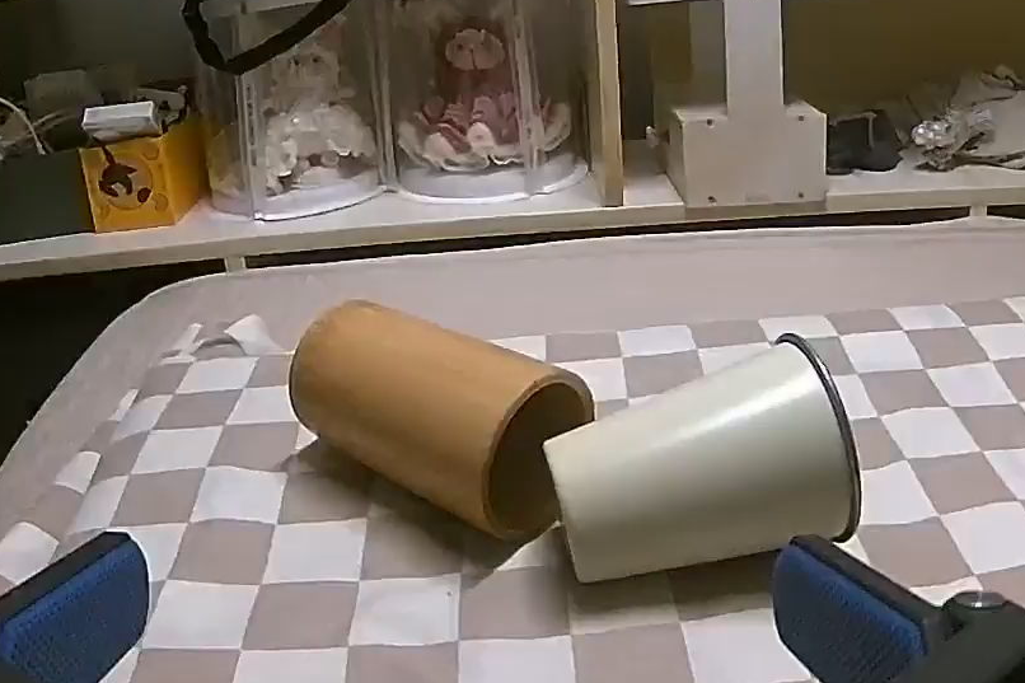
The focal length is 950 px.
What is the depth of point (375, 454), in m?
0.40
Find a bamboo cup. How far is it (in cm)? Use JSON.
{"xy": [452, 416], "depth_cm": 36.4}
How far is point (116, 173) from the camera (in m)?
0.88
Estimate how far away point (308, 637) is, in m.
0.34
